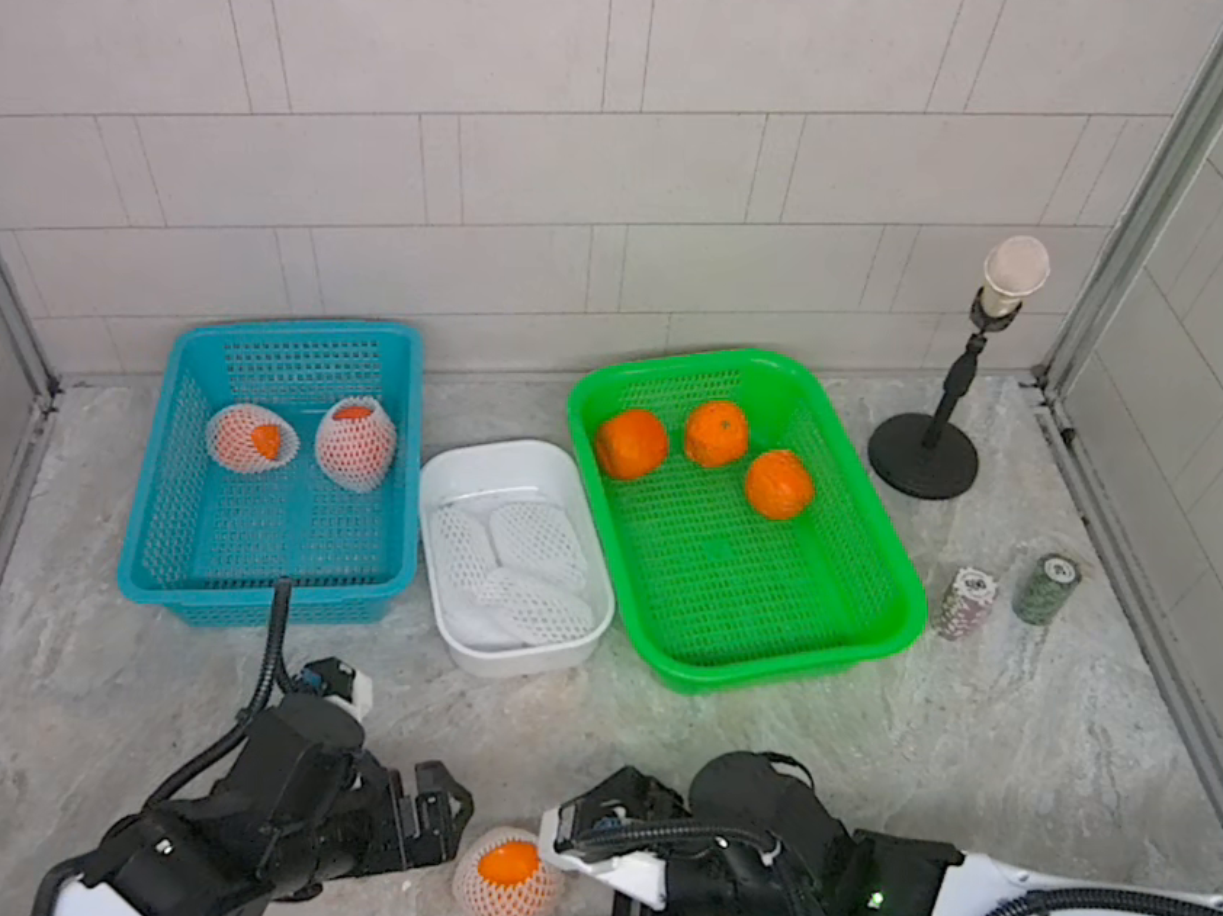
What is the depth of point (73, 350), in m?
1.228
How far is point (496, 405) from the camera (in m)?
1.199
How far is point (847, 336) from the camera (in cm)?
122.7
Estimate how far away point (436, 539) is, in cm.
100.5
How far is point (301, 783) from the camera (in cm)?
60.0
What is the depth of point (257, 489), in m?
1.115
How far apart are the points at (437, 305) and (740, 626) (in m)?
0.478
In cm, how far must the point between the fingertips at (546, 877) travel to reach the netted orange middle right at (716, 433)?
50.1
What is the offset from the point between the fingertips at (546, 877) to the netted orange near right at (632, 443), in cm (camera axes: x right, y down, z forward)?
9.8, -31.7, 31.5
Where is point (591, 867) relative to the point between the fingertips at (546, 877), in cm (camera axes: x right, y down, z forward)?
2.4, -4.5, -9.9
